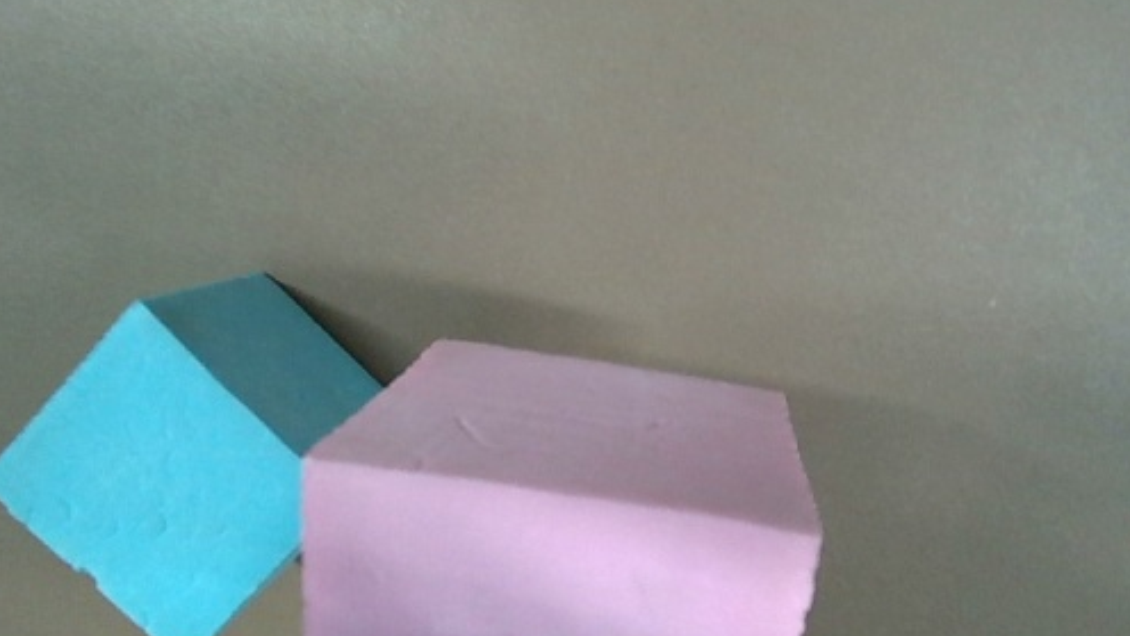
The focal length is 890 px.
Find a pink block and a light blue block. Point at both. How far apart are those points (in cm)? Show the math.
Pink block: pixel (563, 550), depth: about 10.6 cm
Light blue block: pixel (153, 470), depth: about 19.0 cm
Gap in the image plane: about 9.4 cm
Depth gap = 19.0 - 10.6 = 8.4 cm
Total distance = sqrt(gap in the image plane^2 + depth gap^2) = sqrt(9.4^2 + 8.4^2) = 12.6 cm
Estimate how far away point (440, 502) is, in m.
0.107
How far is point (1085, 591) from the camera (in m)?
0.243
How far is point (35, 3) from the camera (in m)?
0.231
